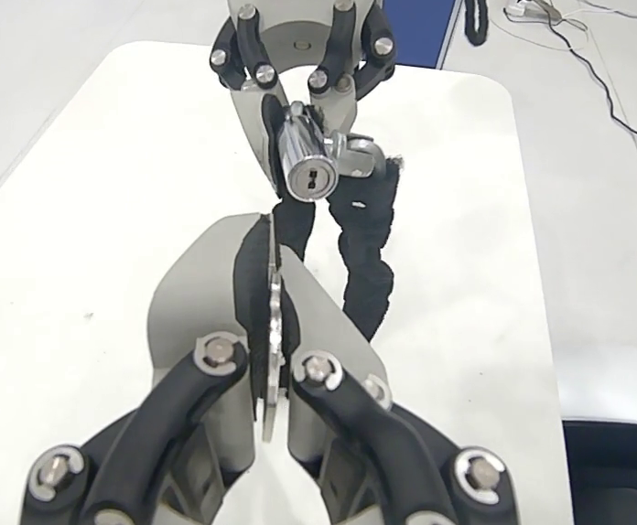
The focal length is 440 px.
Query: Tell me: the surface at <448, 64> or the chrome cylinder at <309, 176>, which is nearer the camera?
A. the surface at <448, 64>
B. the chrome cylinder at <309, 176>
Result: B.
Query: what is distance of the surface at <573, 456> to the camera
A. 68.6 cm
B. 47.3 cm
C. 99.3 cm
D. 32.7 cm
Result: A.
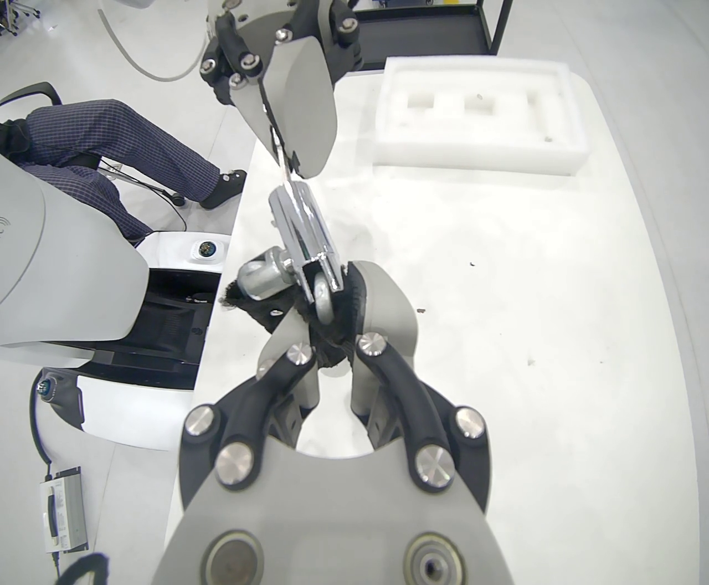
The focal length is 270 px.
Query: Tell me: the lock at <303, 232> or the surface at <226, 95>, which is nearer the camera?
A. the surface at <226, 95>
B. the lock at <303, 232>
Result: B.
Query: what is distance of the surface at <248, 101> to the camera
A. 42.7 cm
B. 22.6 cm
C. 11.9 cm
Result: C.
